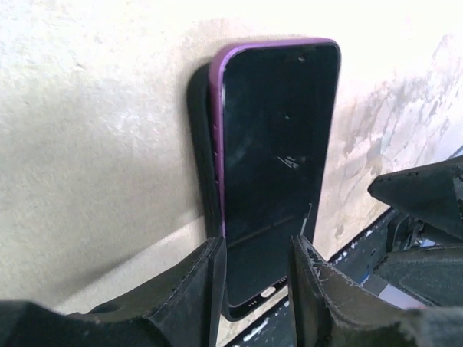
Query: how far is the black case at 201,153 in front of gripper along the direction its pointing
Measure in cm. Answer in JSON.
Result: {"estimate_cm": 2.7}
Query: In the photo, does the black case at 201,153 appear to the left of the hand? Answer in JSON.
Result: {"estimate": true}
